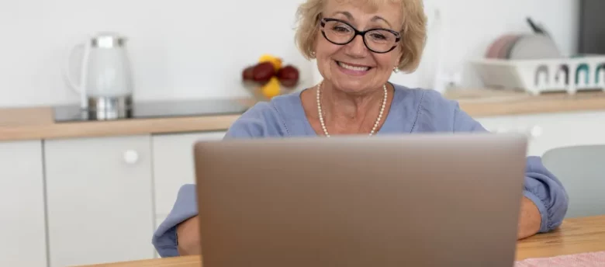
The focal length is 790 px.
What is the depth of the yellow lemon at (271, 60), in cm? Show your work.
Opposite edges: (260, 56), (282, 65)
Actual size ≈ 7.8 cm
Apparent size = √((282 - 260)² + (65 - 56)²) = 24 px
Depth = focal length × actual size / apparent size = 790 × 7.8 / 24 = 256.8 cm
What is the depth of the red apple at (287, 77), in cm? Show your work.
Opposite edges: (276, 76), (299, 76)
Actual size ≈ 7.5 cm
Apparent size = 299 - 276 = 23 px
Depth = focal length × actual size / apparent size = 790 × 7.5 / 23 = 257.6 cm
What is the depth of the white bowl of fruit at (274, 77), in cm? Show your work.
Opposite edges: (241, 76), (300, 76)
Actual size ≈ 18.4 cm
Apparent size = 300 - 241 = 59 px
Depth = focal length × actual size / apparent size = 790 × 18.4 / 59 = 246.4 cm
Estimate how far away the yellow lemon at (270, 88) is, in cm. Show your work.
Opposite edges: (262, 93), (280, 83)
Actual size ≈ 6.5 cm
Apparent size = √((280 - 262)² + (93 - 83)²) = 21 px
Depth = focal length × actual size / apparent size = 790 × 6.5 / 21 = 244.5 cm
